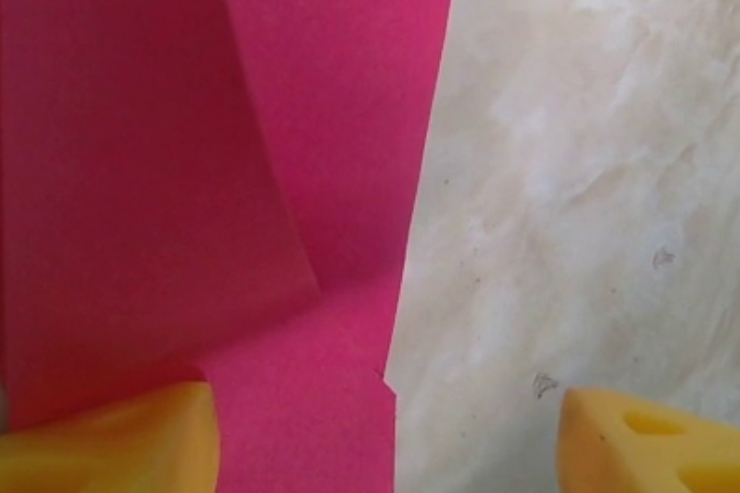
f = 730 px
How much higher or lower than the tool line is the paper at x=340, y=19, as seen by the wrist camera? Give it in inches. Looks like 1.9in up.
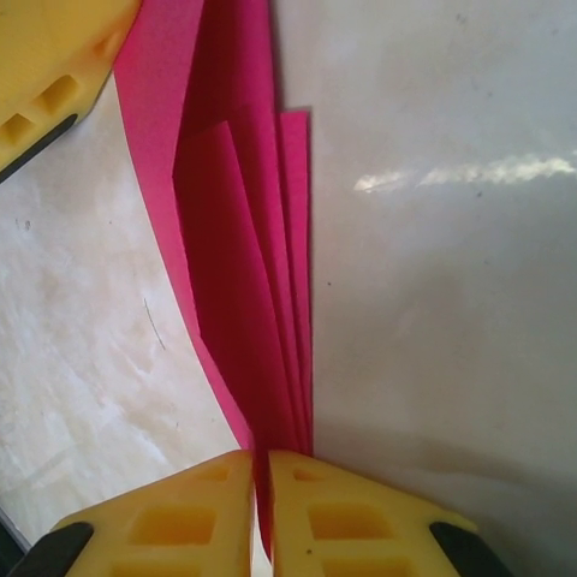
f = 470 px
How much higher or lower than the tool line is the thin scratch, as seen by the wrist camera? Give it in inches. Looks like 0.8in up.
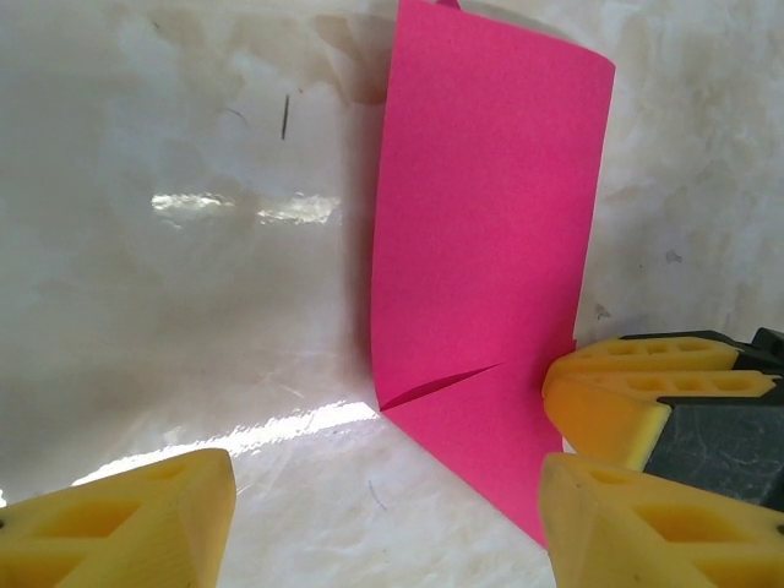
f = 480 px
How much higher or lower than the tool line is the paper at x=496, y=119, as seen by the wrist camera? Give it in inches. Looks like 2.2in up.
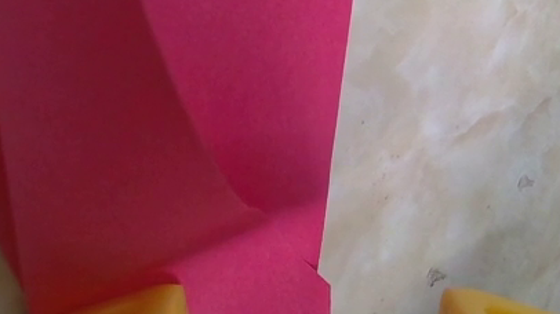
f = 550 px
How much higher or lower than the tool line is the paper at x=120, y=69, as seen by the wrist camera? Give it in inches. Looks like 1.8in up.
